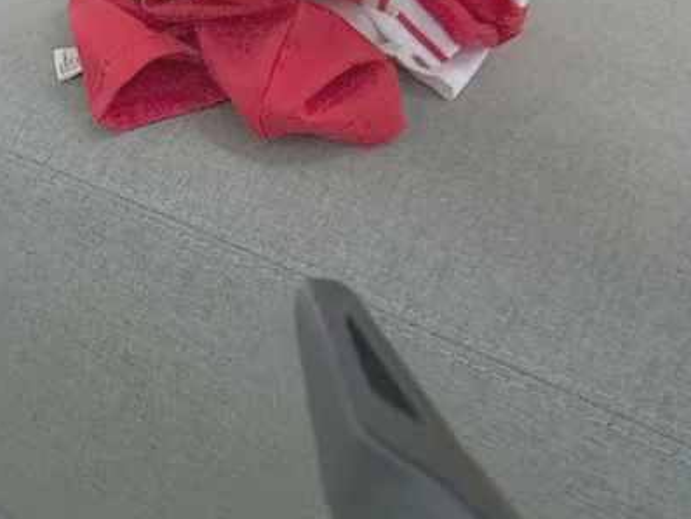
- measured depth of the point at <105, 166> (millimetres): 354
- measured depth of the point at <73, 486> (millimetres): 394
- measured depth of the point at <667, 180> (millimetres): 395
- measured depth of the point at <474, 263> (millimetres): 345
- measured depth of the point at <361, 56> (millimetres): 359
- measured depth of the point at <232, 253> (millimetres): 342
